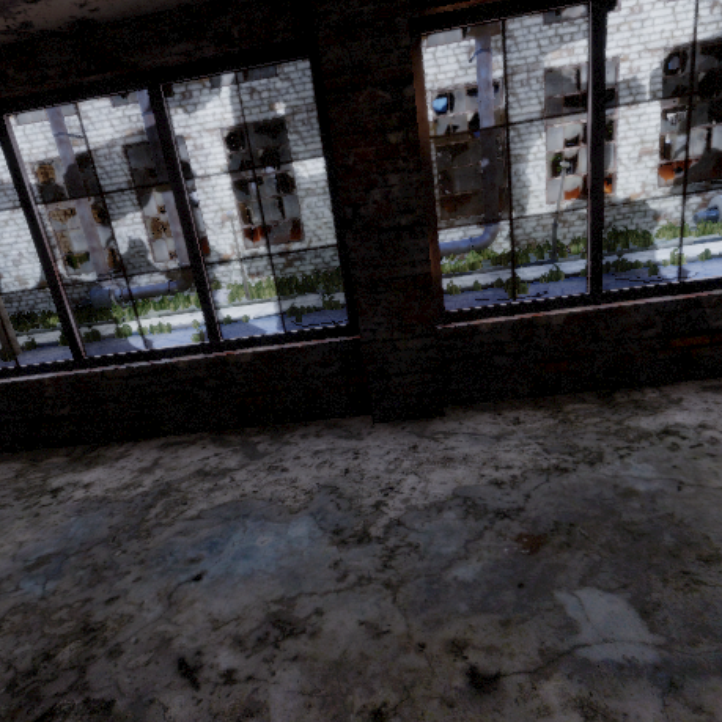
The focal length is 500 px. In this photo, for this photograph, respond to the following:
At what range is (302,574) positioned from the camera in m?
2.54

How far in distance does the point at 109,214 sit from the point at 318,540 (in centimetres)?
2466

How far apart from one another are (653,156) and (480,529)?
23.8 m

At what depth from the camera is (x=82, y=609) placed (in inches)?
98.4

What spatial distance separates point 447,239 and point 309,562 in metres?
21.6

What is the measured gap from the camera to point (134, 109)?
21.9 metres

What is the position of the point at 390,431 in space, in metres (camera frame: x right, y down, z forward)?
(0.24, 0.58, 4.03)

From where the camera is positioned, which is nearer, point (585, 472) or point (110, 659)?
point (110, 659)

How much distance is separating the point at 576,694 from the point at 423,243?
2885mm

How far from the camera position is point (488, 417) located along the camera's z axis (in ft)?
13.2

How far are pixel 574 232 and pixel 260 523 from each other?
2279cm

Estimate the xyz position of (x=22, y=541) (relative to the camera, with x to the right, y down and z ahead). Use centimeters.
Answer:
(-221, 119, 319)

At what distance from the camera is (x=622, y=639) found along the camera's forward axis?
1946 millimetres

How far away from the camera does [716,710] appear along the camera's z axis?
1.65 m

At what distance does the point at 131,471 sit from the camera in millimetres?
3983

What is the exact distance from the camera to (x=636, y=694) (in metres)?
1.73

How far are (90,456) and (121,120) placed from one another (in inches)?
882

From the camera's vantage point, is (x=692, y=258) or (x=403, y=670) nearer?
(x=403, y=670)

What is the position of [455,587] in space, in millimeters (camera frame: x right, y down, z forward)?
(440, 1064, 2319)

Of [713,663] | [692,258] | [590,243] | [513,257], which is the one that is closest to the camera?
[713,663]

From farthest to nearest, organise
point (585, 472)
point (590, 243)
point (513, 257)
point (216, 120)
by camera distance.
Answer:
1. point (216, 120)
2. point (513, 257)
3. point (590, 243)
4. point (585, 472)

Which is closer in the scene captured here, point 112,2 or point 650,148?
point 112,2

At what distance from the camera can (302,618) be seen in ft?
7.39
